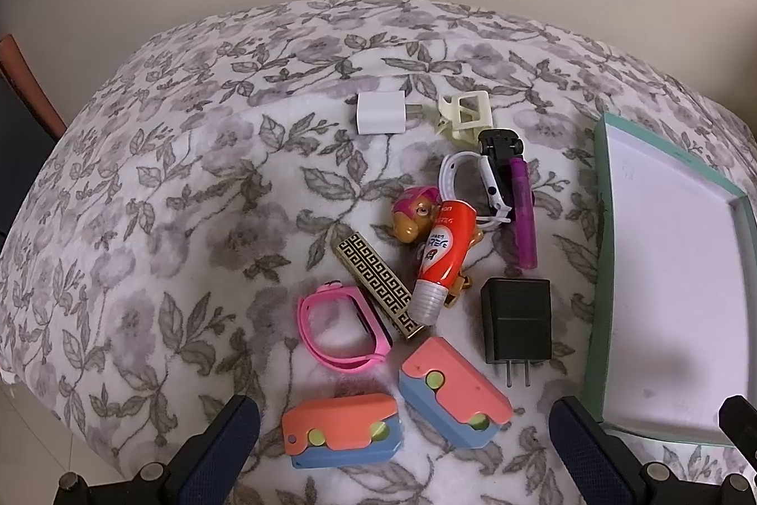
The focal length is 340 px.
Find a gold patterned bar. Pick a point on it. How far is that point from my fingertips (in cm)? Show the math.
Where the fingertips would meet: pixel (401, 390), depth: about 13.1 cm
Gold patterned bar: pixel (384, 283), depth: about 21.8 cm
Forward = object depth - fingertip depth = 21.8 - 13.1 = 8.7 cm
Right of the fingertips: about -1.1 cm
Down from the fingertips: about -4.6 cm
Distance = sqrt(forward^2 + right^2 + down^2) = sqrt(8.7^2 + (-1.1)^2 + (-4.6)^2) = 9.9 cm
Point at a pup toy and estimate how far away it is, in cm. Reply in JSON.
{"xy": [412, 216], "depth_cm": 21.7}
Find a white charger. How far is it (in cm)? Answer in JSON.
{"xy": [382, 113], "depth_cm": 25.9}
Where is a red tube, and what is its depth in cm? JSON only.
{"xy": [441, 258], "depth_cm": 19.2}
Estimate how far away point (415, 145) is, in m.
0.276
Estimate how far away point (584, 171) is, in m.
0.269
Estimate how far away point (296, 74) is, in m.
0.319
